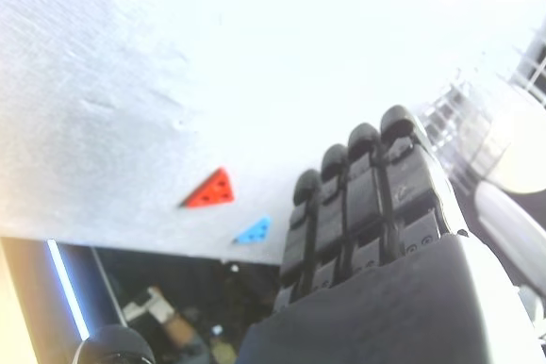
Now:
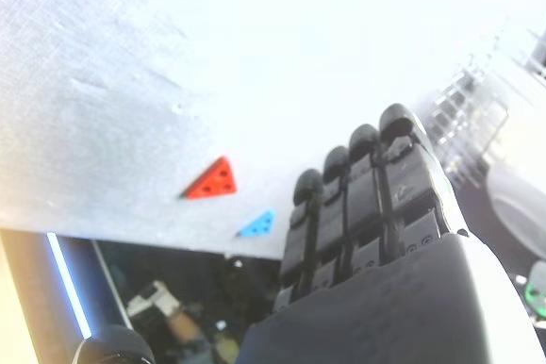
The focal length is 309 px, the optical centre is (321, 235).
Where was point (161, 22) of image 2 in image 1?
[165, 48]
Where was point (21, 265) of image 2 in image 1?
[21, 271]
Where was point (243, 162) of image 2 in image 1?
[240, 173]
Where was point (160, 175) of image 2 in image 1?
[161, 186]
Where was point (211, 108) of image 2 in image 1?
[210, 124]
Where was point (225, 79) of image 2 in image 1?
[224, 97]
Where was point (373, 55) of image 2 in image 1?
[364, 72]
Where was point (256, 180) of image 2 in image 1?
[253, 189]
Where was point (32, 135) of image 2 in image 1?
[43, 151]
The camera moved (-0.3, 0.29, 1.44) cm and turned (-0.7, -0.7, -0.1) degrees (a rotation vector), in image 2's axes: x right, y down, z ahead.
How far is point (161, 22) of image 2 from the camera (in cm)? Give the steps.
Match in image 1: (165, 48)
Lens distortion: small
Without the rotation = (165, 48) rotated by (0.7, 0.7, 0.1) degrees = (169, 44)
Parallax in y = 44 - 22 = 22 px
Pixels from centre = 44 - 235 = -191 px
Depth = (focal length * move down - pixels from centre * move ahead) / parallax = (309 * 0.29 - (-191) * 1.44) / 22 = (89.61 - (-275.04)) / 22 = 364.65 / 22 = 16.6 cm
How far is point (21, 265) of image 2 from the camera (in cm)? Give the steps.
Match in image 1: (21, 271)
Lens distortion: too large to triangulate
Depth: about 43.2 cm
